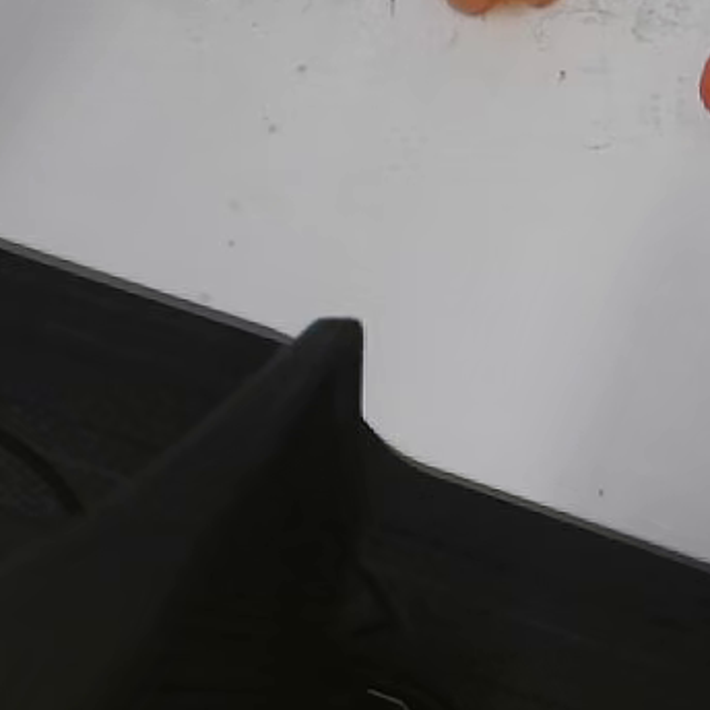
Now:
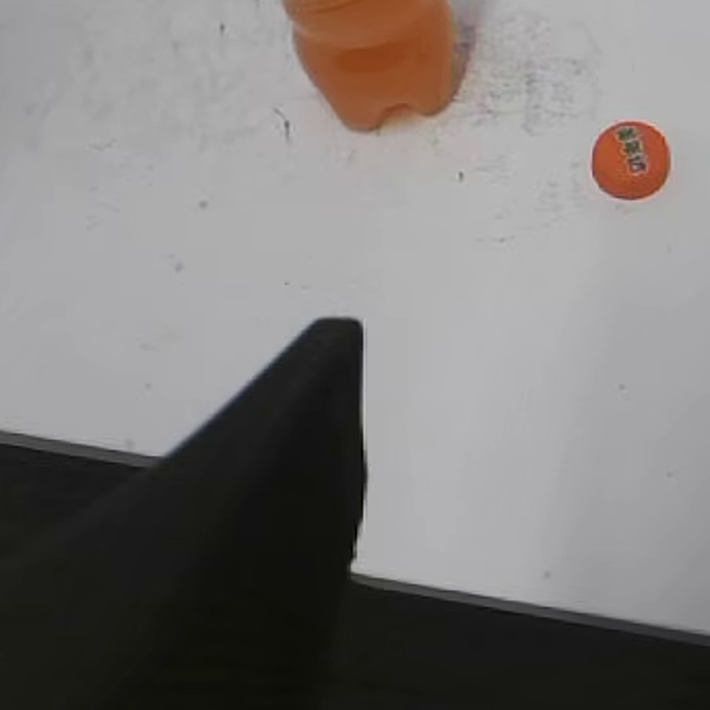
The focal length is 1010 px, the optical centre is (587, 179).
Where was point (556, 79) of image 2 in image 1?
out of view
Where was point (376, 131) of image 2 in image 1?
[481, 15]
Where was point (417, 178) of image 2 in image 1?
[517, 71]
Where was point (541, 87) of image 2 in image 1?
out of view
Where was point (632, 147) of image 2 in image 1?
out of view
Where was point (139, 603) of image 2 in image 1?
on the gripper
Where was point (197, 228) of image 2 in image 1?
[292, 91]
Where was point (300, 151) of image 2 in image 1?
[402, 27]
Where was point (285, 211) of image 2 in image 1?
[381, 87]
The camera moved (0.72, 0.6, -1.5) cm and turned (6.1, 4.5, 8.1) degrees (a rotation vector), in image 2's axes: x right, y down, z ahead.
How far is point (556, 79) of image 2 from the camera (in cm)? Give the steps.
In image 1: out of view, so can't triangulate
Depth by eye ≈ 40.6 cm
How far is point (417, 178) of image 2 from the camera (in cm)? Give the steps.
In image 1: (517, 71)
Lens distortion: small
With the camera's turn undone = (517, 71) rotated by (-6.1, -4.5, -8.1) degrees = (430, 195)
Parallax in y = 195 − 178 = 17 px
Pixels from centre = 195 − 179 = 16 px
Depth = (focal length × move down − pixels from centre × move ahead) ÷ parallax = (1010 × 0.6 − 16 × (-1.5)) ÷ 17 = (606 − (-24)) ÷ 17 = 630 ÷ 17 = 37.1 cm
